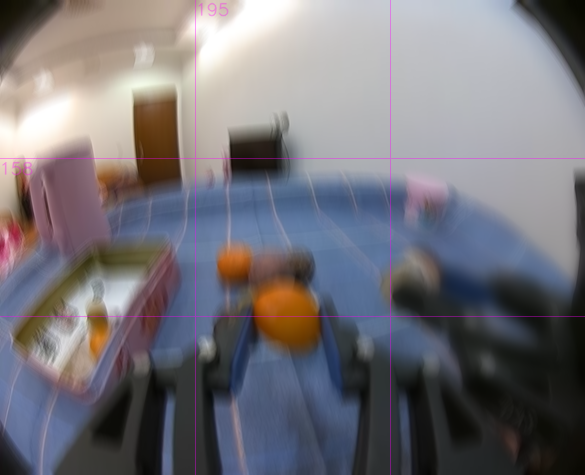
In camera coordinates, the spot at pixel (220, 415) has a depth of 11.5 cm.
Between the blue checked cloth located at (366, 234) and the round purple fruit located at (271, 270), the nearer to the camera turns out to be the round purple fruit.
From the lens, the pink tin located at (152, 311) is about 17.6 cm away.
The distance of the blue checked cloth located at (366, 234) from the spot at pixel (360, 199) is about 14.3 cm.
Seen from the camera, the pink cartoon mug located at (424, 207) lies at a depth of 39.7 cm.
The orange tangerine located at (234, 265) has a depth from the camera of 23.5 cm.
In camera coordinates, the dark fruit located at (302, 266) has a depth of 24.3 cm.
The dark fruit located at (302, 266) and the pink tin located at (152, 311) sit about 16.2 cm from each other.
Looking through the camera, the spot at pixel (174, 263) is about 23.7 cm away.
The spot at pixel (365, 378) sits 6.5 cm from the camera.
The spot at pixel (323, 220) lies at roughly 42.0 cm from the camera.
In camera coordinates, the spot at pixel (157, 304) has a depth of 18.7 cm.
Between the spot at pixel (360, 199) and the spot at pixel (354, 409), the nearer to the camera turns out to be the spot at pixel (354, 409).
